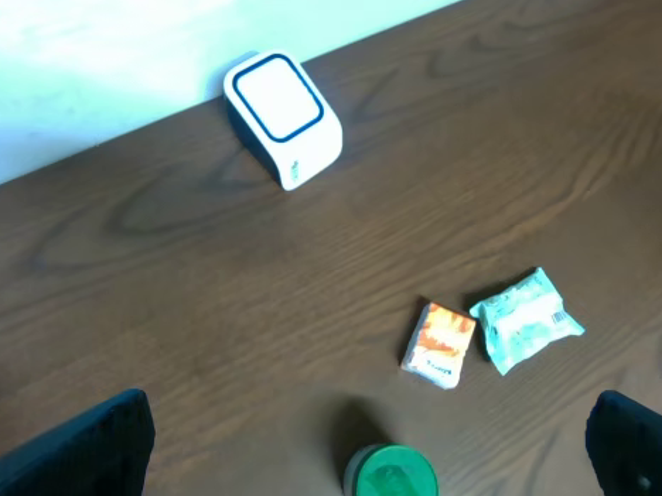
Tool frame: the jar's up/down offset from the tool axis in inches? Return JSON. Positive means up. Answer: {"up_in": -9.6}
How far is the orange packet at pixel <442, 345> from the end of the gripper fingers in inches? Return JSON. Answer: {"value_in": 14.8}
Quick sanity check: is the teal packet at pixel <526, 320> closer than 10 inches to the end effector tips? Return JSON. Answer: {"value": false}
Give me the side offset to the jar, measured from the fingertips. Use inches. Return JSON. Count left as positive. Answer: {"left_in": -0.9}
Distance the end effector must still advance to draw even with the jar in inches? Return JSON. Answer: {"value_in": 6.8}
